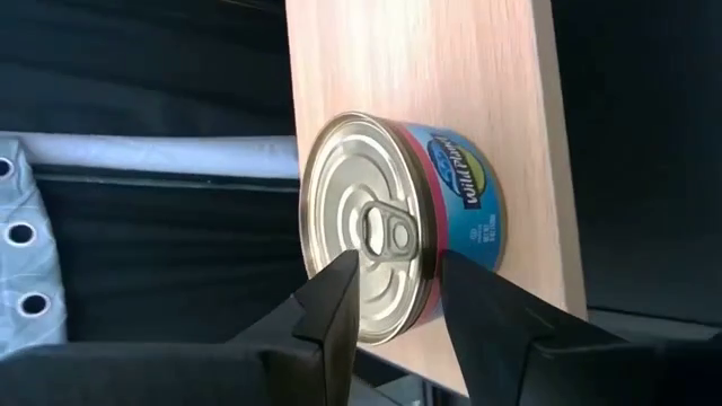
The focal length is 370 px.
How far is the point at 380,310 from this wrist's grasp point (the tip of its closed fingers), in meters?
0.024

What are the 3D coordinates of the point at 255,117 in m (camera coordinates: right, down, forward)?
(-0.349, -0.288, 1.172)

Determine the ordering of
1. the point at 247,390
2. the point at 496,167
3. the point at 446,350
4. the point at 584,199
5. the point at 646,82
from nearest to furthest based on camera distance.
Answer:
the point at 247,390, the point at 496,167, the point at 446,350, the point at 646,82, the point at 584,199

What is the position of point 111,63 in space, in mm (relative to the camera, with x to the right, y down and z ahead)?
(-696, -396, 994)

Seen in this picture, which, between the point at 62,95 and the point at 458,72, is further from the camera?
the point at 62,95

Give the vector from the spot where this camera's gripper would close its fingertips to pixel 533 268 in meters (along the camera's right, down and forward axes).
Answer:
(0.050, 0.003, 0.020)

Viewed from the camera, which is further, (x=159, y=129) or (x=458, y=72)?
(x=159, y=129)

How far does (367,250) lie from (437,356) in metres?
0.079

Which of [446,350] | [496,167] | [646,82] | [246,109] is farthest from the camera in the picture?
[246,109]

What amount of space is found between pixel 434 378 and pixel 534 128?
4.95 inches

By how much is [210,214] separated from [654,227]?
3.400 feet

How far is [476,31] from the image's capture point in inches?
5.56

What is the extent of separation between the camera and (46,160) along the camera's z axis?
0.855 m

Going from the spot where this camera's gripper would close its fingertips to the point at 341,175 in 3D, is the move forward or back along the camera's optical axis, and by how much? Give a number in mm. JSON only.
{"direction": "forward", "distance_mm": 35}

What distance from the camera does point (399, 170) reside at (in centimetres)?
12.2

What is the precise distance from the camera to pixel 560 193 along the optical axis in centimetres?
12.1

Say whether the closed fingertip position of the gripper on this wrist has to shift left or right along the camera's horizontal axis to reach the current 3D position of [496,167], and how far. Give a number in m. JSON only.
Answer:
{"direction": "right", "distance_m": 0.040}

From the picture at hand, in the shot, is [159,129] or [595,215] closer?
[595,215]

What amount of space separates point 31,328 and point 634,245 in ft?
3.332

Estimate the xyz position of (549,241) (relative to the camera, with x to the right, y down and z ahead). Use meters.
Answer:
(0.063, 0.012, 0.123)

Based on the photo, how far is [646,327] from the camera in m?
0.224

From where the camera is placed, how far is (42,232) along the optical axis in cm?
77.8

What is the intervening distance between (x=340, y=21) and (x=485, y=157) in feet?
0.461

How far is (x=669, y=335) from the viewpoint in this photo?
21.5 cm

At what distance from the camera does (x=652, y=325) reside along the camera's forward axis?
8.72 inches

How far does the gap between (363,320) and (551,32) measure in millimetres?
120

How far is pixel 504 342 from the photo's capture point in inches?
2.60
